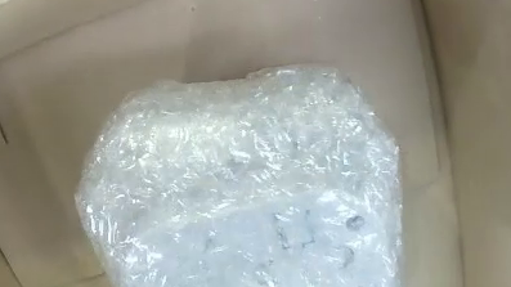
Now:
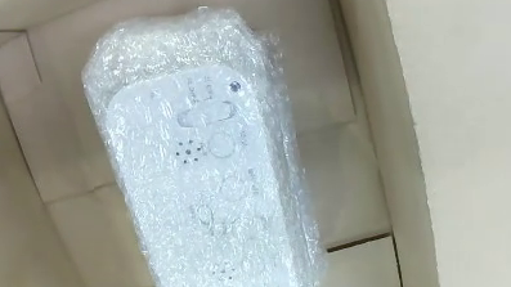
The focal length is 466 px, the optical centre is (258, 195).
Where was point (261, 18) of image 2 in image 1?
[324, 47]
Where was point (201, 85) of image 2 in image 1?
[301, 221]
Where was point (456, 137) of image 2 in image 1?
out of view
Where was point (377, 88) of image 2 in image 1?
[499, 162]
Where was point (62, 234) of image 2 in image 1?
out of view
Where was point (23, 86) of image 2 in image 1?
out of view
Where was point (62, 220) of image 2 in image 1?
out of view
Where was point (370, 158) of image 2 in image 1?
[451, 226]
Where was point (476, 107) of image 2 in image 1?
out of view
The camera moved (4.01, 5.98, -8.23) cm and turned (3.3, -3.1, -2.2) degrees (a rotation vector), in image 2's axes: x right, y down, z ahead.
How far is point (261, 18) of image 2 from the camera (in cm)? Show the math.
Match in image 1: (324, 47)
Lens distortion: too large to triangulate
Depth by eye ≈ 28.1 cm
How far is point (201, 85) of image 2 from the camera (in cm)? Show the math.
Match in image 1: (301, 221)
Lens distortion: small
Without the rotation = (301, 221) rotated by (-3.3, 3.1, 2.2) degrees = (325, 250)
Disparity in y = 250 - 85 = 165 px
Pixels from centre = 250 - 195 = 55 px
Depth = (focal length × move down - pixels from centre × move ahead) / disparity = (466 × 5.98 - 55 × (-8.23)) / 165 = (2786.68 - (-452.65)) / 165 = 3239.33 / 165 = 19.6 cm
